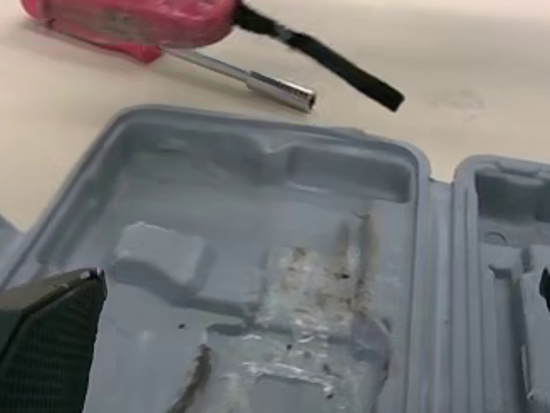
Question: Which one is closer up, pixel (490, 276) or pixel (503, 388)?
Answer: pixel (503, 388)

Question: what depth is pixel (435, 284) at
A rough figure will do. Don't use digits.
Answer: one hundred ninety-nine millimetres

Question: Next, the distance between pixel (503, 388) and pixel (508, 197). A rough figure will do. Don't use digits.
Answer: eighty-four millimetres

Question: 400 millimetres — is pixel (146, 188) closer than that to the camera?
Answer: yes

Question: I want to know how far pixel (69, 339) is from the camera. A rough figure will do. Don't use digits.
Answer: eighty-six millimetres

